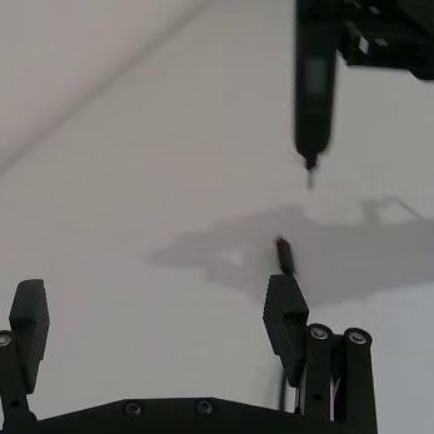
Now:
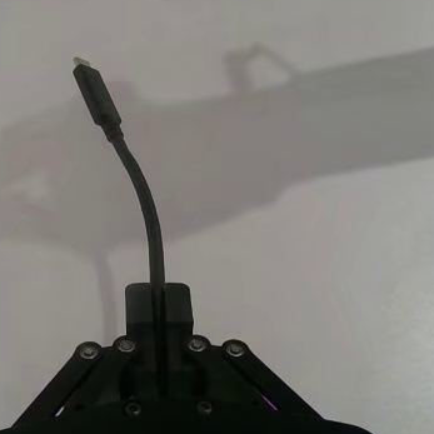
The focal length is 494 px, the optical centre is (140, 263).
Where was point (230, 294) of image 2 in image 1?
hidden
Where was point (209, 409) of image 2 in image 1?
on the gripper
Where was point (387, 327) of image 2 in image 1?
out of view
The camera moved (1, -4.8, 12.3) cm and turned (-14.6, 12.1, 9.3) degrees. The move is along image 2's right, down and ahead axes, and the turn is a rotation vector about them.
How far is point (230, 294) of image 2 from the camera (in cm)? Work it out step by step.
In image 1: hidden, so can't triangulate
Estimated depth ≈ 23.1 cm
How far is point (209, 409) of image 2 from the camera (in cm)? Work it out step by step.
In image 1: it moves with the camera, so can't triangulate
Estimated depth ≈ 12.1 cm
